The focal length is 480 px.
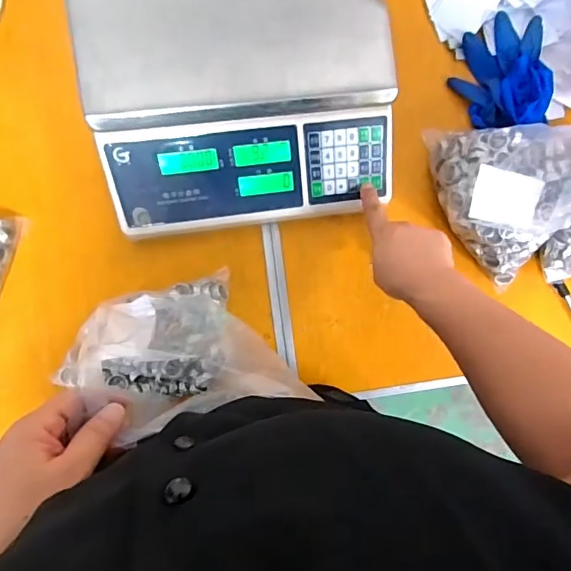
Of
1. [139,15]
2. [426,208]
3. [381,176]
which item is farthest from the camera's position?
[426,208]

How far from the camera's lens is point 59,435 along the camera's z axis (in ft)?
1.072

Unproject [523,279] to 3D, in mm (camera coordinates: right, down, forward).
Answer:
(299, -7, 567)

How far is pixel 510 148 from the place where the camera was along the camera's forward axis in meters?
0.509

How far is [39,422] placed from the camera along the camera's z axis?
320 mm

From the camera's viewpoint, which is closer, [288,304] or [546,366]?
[546,366]

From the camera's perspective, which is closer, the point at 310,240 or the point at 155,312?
the point at 155,312

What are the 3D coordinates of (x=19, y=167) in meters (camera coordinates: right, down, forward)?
(-0.280, -0.124, 0.545)

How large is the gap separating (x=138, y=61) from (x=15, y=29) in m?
0.205

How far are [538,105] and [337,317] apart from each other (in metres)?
0.326

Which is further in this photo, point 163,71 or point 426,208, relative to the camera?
point 426,208

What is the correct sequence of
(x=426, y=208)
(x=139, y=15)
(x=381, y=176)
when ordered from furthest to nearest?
1. (x=426, y=208)
2. (x=381, y=176)
3. (x=139, y=15)

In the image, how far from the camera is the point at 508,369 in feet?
1.088

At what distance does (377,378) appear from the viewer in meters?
0.545

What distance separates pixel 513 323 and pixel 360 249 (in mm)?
231

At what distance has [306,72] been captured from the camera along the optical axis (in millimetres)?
448

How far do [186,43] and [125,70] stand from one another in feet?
0.194

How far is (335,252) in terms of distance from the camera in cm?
54.9

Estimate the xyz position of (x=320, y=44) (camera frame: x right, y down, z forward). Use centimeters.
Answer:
(3.6, -22.2, 44.9)

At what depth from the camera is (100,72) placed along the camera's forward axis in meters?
0.443

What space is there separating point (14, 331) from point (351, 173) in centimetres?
39.6

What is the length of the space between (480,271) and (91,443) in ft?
1.458

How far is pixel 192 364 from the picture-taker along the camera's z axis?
0.514 meters
